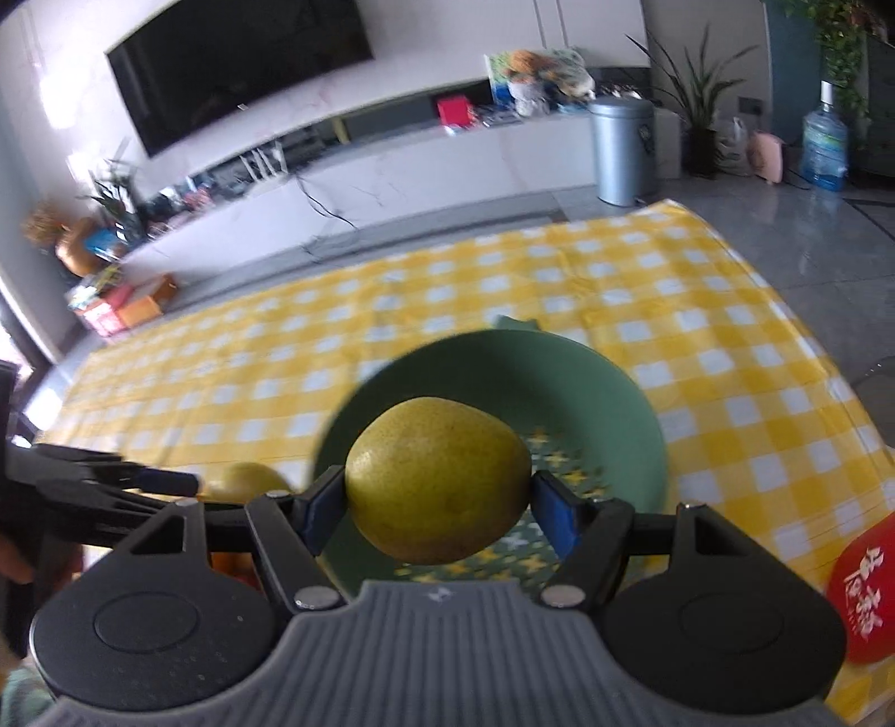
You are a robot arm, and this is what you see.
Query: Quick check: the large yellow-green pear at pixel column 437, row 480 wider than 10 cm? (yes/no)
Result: no
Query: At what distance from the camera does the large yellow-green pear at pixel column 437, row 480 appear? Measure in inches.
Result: Estimated at 4.5 in.
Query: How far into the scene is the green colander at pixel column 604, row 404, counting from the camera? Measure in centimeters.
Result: Estimated at 24.4 cm.
